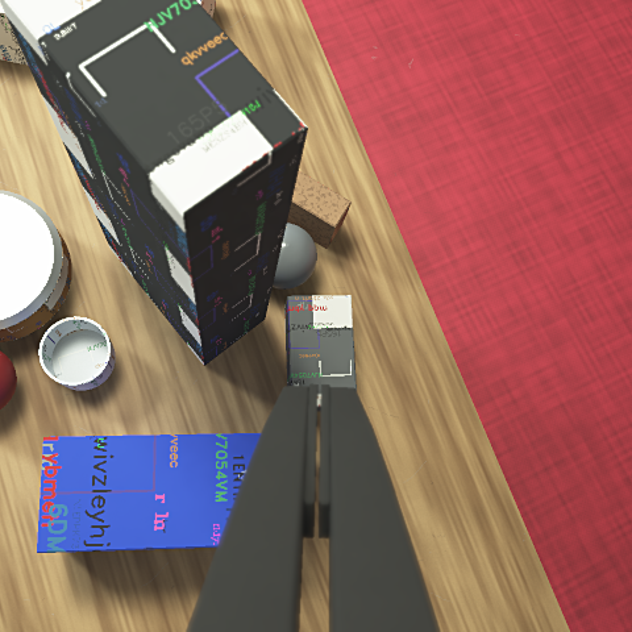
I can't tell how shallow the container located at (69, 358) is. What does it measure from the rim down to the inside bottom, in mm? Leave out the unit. 22
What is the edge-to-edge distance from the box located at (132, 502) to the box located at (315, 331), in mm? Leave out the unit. 17
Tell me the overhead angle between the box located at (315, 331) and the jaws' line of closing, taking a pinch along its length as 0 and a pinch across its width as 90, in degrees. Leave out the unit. 86
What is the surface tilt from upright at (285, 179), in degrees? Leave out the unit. 0
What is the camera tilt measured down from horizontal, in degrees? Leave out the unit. 74
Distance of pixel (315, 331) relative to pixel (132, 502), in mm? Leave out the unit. 140
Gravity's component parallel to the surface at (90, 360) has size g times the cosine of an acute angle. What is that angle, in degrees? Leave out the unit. 90
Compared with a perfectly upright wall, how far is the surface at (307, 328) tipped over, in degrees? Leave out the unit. 90
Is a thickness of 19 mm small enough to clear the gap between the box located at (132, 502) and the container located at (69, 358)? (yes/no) Yes
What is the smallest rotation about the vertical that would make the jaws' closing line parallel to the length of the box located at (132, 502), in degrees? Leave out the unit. 3
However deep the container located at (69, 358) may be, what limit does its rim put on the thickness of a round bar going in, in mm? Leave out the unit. 36
